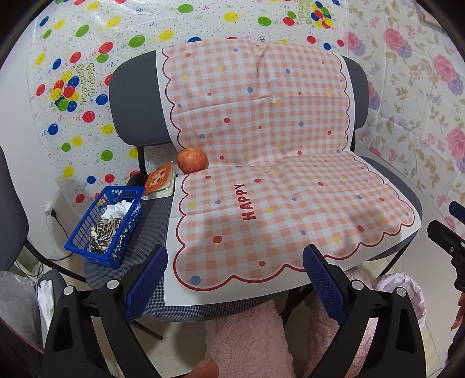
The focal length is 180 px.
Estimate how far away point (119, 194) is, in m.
0.324
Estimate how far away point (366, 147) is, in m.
0.669
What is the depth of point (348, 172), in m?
0.429
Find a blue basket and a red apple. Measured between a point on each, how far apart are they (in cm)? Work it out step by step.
Blue basket: pixel (112, 194), depth ~ 32.1 cm
Red apple: pixel (191, 160), depth ~ 44.1 cm
Gap in the image plane ~ 17.7 cm
Depth gap = 44.1 - 32.1 = 12.0 cm
Total distance = sqrt(gap in the image plane**2 + depth gap**2) = sqrt(17.7**2 + 12.0**2) = 21.4 cm
